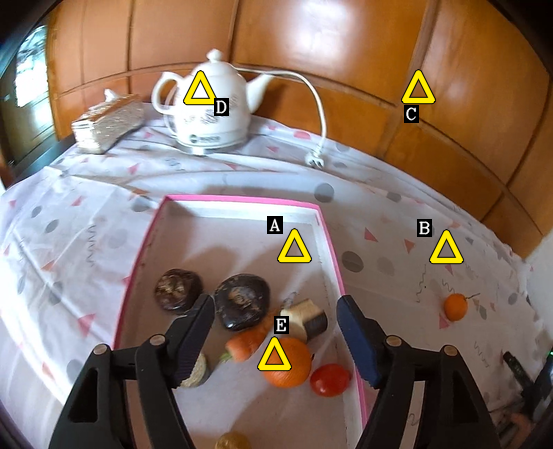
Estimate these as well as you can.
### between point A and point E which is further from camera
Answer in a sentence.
Of point A and point E, the one with the larger depth is point A.

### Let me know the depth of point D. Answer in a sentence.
The distance between the lens and point D is 265 mm.

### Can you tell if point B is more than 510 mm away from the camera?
no

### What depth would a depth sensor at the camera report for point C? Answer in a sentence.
Measured from the camera, point C is 261 mm away.

